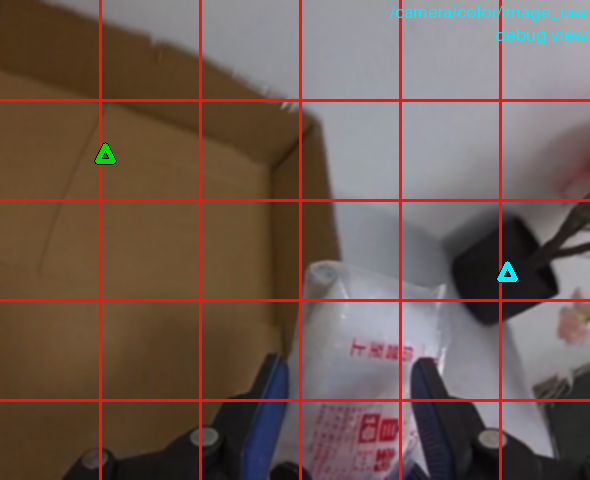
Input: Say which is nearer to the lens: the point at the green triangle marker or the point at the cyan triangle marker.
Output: That would be the point at the green triangle marker.
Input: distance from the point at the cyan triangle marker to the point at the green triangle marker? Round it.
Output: About 47 centimetres, straight-line.
